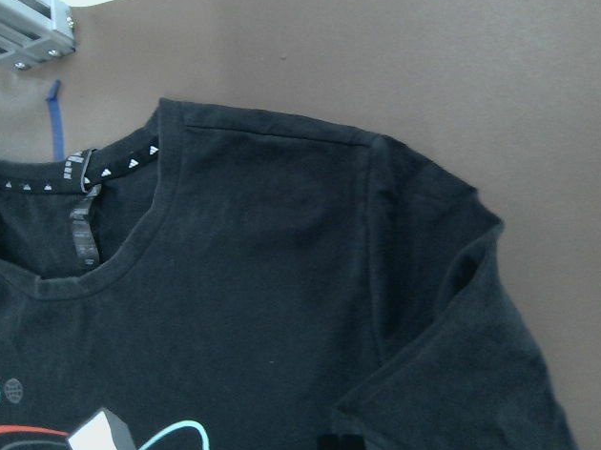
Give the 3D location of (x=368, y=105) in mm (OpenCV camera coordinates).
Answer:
(40, -70, 256)

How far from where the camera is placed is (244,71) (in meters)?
0.282

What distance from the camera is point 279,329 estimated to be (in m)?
0.256

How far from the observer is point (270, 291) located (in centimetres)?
26.2

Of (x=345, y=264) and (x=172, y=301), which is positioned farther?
(x=172, y=301)

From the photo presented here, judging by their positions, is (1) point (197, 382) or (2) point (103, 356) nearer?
(1) point (197, 382)

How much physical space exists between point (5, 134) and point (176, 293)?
0.195m

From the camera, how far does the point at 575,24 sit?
0.226 metres

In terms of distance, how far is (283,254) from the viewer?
26.1cm

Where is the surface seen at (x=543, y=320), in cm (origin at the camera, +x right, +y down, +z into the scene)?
(12.1, 4.8, 21.9)

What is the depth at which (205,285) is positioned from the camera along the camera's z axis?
0.276 metres

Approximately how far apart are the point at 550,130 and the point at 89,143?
0.964 feet

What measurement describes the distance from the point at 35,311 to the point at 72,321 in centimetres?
3.3

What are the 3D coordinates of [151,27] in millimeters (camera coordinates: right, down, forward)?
(-103, -137, 305)

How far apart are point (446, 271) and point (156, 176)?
19.2cm

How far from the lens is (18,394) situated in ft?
1.029

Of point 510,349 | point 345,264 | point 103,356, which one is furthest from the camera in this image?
point 103,356

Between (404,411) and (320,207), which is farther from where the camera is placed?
(320,207)

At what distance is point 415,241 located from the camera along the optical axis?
0.781ft

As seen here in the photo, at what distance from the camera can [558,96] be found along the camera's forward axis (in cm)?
22.6

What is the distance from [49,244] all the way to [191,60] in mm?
166

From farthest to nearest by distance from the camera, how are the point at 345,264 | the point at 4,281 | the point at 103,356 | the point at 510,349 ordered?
the point at 4,281 > the point at 103,356 > the point at 345,264 > the point at 510,349

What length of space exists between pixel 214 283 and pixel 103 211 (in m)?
0.100
